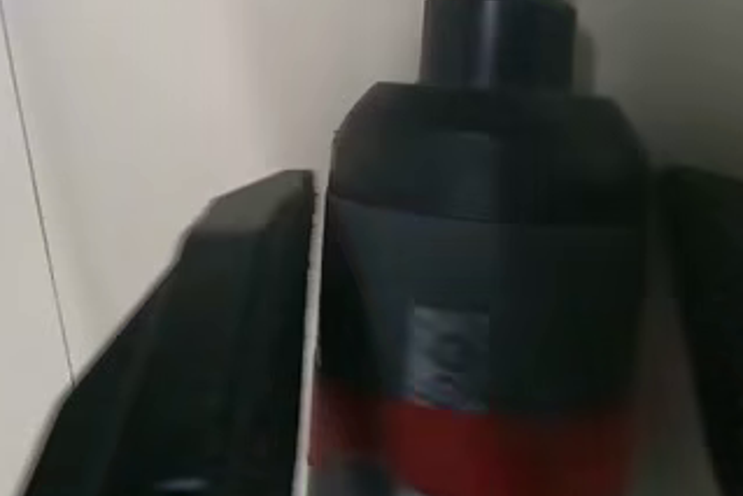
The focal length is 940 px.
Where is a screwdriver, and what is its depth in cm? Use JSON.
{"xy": [485, 257], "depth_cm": 8.2}
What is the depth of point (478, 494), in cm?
8.2
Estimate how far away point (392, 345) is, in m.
0.09
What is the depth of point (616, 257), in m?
0.09
